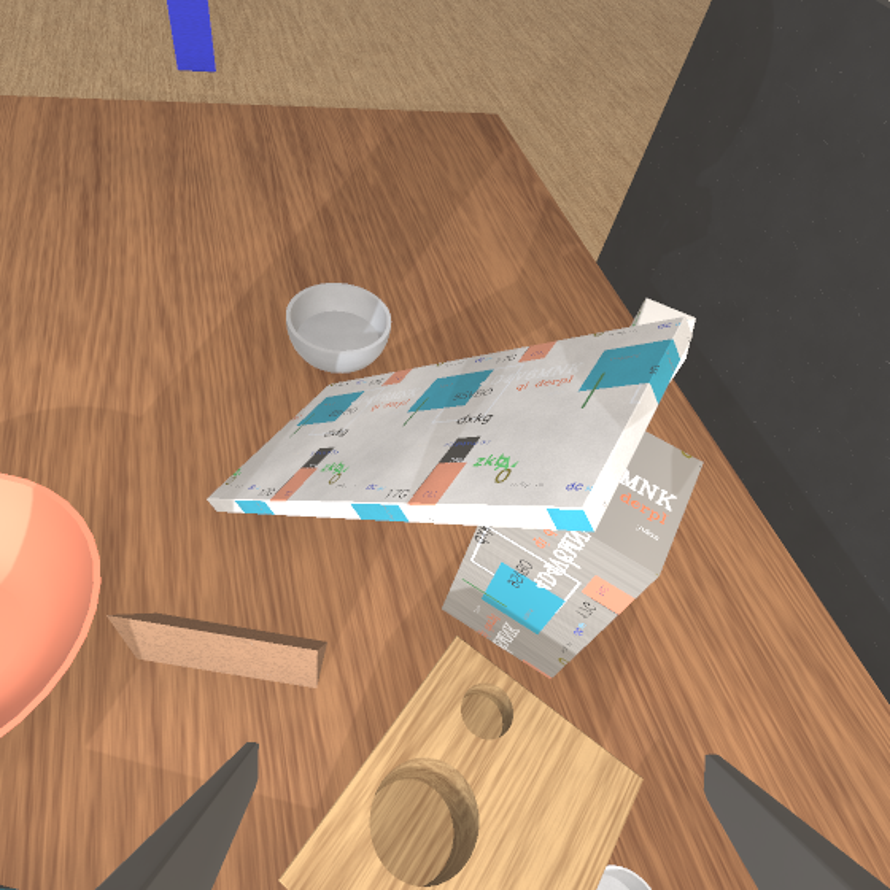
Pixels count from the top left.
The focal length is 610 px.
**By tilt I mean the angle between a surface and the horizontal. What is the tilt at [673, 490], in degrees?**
0

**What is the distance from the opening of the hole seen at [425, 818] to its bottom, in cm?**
5.4

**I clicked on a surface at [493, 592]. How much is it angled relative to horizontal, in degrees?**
90

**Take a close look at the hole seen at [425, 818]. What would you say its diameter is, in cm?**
4.2

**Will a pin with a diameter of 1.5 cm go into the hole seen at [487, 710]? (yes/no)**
yes

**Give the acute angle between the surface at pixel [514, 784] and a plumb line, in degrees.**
90

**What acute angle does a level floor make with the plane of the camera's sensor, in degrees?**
38

